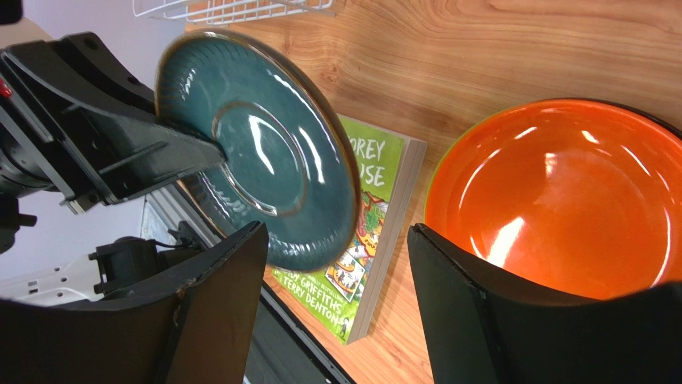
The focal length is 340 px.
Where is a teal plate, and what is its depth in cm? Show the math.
Pixel: (235, 94)
Edges: (181, 36), (334, 261)
Size in the image = √((334 - 181)² + (261 - 36)²) = 272 px
True size ≈ 13.1 cm
Distance = focal length × true size / size in the image = 340 × 13.1 / 272 = 16.4 cm
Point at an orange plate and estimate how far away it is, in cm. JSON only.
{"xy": [555, 191], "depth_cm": 21.0}
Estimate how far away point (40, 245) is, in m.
0.691
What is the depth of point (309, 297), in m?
0.351
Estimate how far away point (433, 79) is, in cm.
27.9
